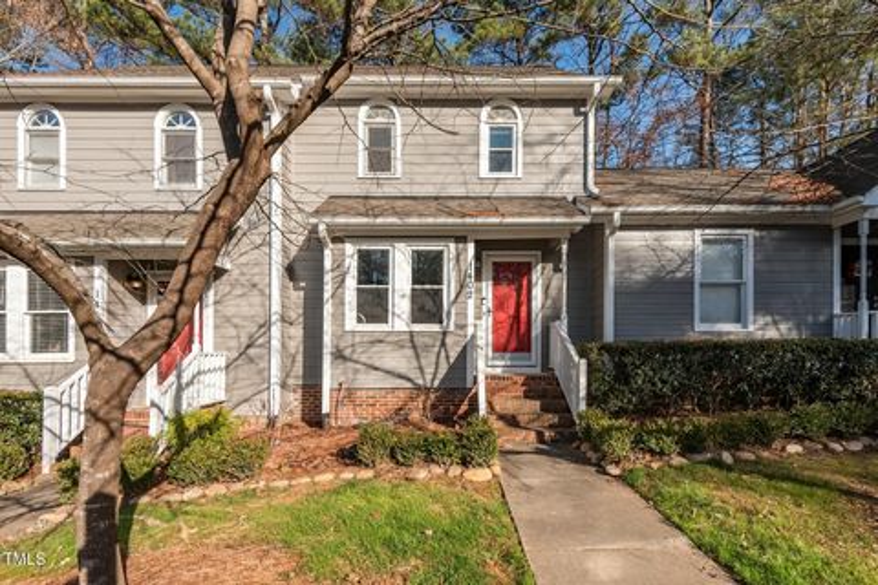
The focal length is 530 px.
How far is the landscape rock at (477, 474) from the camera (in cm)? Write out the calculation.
Edges: (462, 476), (493, 474)
Real size ≈ 34.7 cm
Size in the image = sqrt((493 - 462)^2 + (476 - 474)^2) = 31 px
Depth = focal length * real size / size in the image = 530 * 34.7 / 31 = 593.3 cm
